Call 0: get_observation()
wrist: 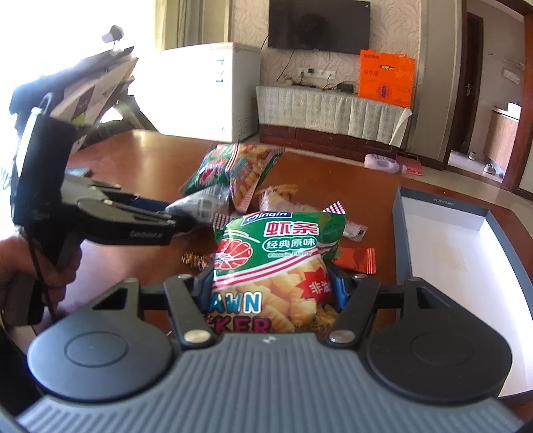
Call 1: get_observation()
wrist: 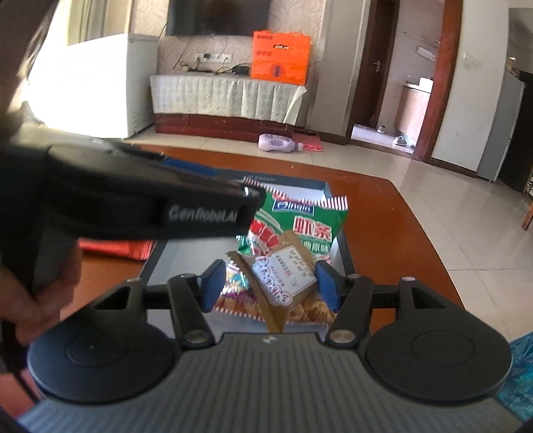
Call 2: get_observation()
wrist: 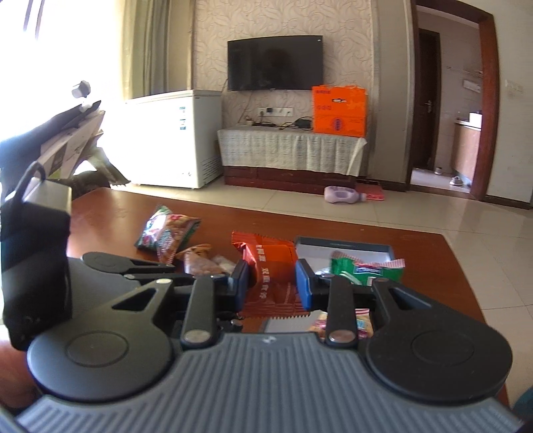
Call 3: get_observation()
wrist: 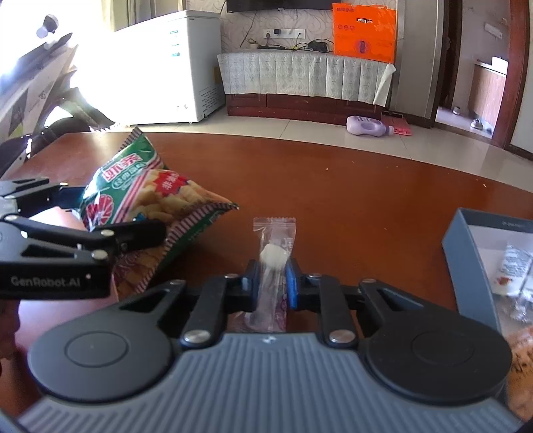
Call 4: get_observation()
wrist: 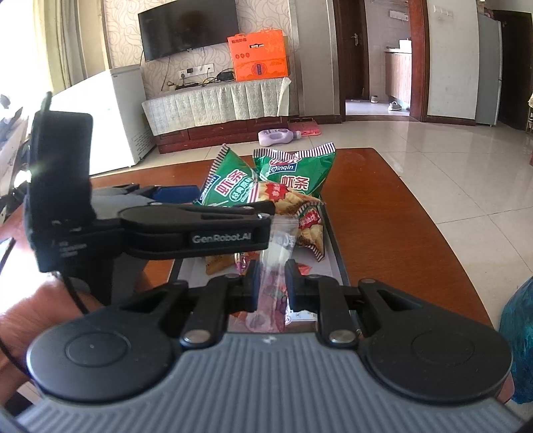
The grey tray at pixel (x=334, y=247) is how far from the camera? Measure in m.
around 0.25 m
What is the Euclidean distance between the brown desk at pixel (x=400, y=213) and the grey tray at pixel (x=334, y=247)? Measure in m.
around 0.15 m
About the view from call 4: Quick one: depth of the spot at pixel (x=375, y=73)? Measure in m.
around 3.02 m
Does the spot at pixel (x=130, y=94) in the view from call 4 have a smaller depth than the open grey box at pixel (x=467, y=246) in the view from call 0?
no
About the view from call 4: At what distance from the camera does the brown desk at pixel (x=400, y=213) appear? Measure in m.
around 0.33 m
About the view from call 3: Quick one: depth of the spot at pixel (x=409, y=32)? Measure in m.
around 1.32 m
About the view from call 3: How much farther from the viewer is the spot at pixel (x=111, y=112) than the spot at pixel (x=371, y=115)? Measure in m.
around 0.23 m
